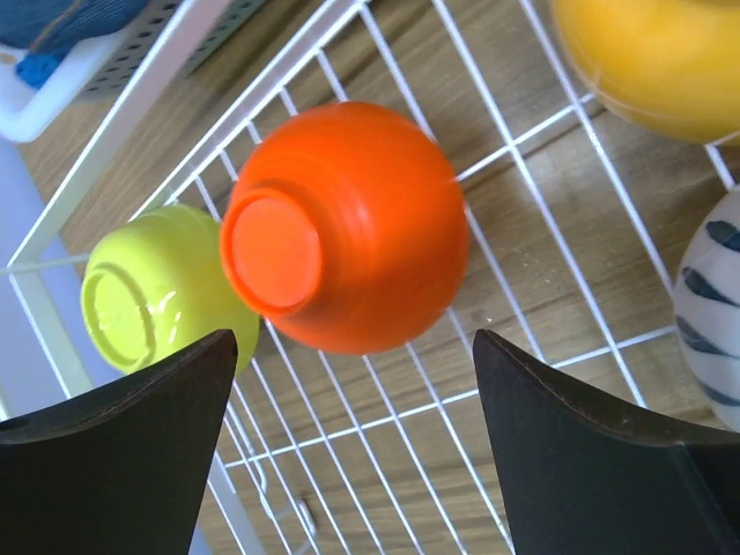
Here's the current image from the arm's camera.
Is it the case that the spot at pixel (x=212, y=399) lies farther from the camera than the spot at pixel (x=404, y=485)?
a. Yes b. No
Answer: b.
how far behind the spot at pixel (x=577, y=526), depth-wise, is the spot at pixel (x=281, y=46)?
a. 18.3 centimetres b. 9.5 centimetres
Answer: a.
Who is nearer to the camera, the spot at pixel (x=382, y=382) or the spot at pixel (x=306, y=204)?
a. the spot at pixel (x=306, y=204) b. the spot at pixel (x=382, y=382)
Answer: a.
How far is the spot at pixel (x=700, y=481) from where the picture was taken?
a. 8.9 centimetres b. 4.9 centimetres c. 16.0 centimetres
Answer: b.
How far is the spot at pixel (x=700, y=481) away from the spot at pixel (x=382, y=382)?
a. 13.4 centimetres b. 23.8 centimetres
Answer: b.
